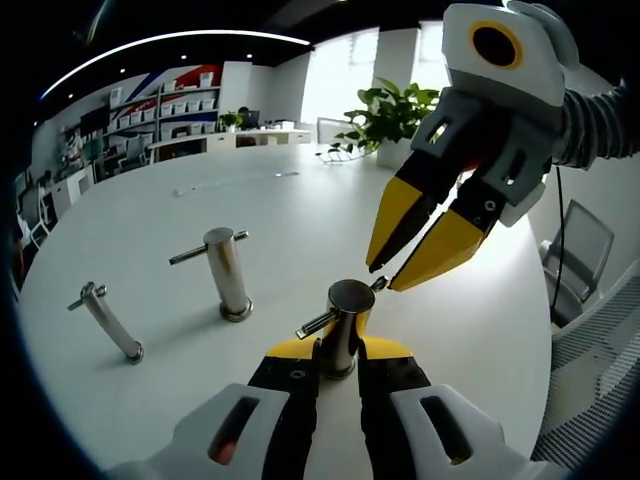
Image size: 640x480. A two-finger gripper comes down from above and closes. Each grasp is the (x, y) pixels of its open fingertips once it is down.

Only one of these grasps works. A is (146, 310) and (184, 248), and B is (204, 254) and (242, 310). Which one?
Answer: B

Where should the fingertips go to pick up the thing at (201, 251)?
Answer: [[202, 264], [247, 294]]

